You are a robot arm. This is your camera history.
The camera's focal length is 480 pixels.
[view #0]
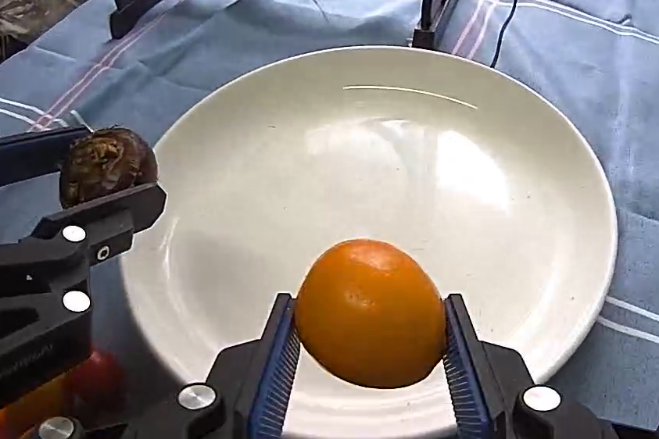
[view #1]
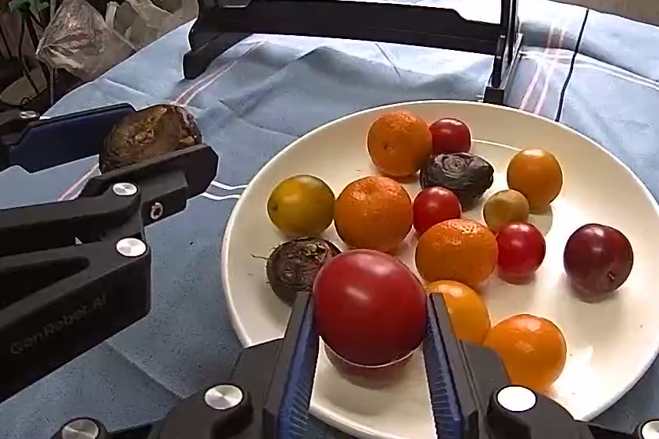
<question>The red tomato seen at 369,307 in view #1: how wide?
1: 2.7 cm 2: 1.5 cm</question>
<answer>1: 2.7 cm</answer>
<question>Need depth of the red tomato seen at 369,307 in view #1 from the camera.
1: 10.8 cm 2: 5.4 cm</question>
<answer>1: 10.8 cm</answer>
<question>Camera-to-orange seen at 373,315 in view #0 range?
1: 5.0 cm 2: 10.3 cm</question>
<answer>2: 10.3 cm</answer>
